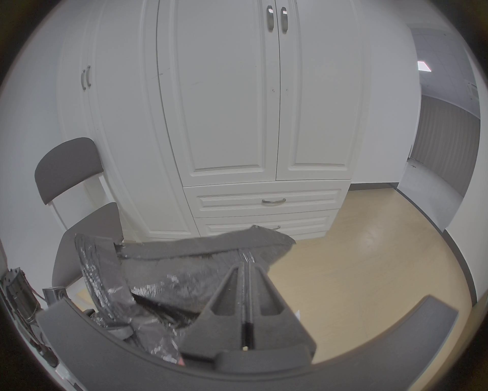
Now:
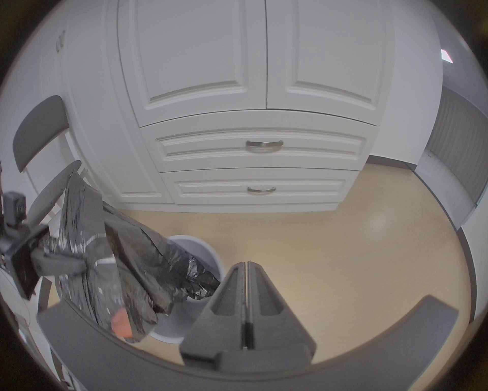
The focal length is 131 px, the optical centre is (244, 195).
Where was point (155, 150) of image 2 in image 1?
[194, 203]
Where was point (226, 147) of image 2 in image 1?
[248, 203]
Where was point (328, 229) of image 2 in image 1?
[320, 251]
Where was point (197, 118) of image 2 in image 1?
[230, 186]
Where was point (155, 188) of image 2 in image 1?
[186, 228]
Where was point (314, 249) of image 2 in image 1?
[310, 267]
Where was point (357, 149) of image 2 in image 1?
[335, 196]
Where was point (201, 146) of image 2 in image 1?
[230, 202]
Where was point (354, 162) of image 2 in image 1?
[334, 204]
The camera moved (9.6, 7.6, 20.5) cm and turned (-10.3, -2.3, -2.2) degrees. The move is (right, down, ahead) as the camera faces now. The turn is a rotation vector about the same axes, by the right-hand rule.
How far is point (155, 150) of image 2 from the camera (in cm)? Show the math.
In image 1: (194, 203)
Lens distortion: too large to triangulate
Depth by eye ≈ 38.8 cm
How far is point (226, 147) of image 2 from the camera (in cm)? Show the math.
In image 1: (248, 203)
Lens distortion: small
Corrected for the turn = (248, 203) rotated by (10.3, 2.3, 2.2) degrees = (253, 180)
Disparity in y = 180 - 147 = 33 px
Pixels from centre = 180 - 195 = -15 px
Depth = (focal length * move down - pixels from centre * move ahead) / disparity = (131 * 7.6 - (-15) * 20.5) / 33 = (995.6 - (-307.5)) / 33 = 1303.1 / 33 = 39.5 cm
